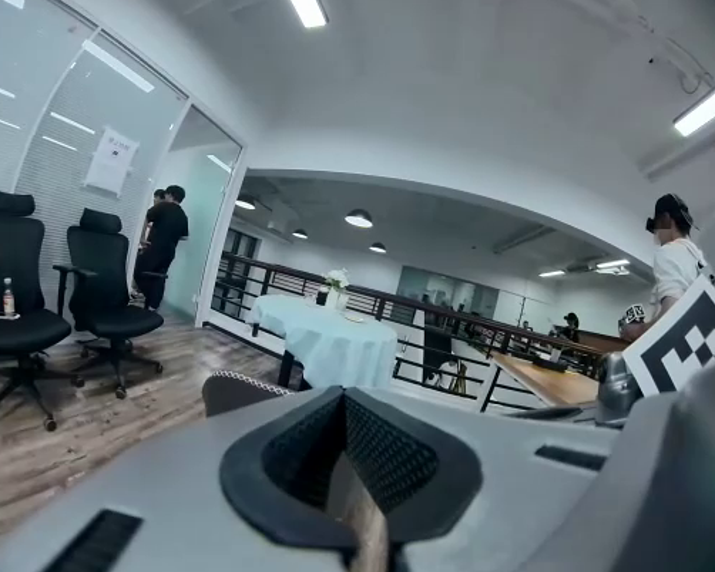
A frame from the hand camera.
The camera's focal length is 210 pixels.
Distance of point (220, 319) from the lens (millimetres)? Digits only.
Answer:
2480
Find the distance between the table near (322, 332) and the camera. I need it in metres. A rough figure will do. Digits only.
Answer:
0.99
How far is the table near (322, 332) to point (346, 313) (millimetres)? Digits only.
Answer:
681
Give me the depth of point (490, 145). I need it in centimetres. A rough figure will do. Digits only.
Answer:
184
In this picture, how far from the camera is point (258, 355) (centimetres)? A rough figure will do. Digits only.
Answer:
207
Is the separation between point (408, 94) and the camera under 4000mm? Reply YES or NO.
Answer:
YES.
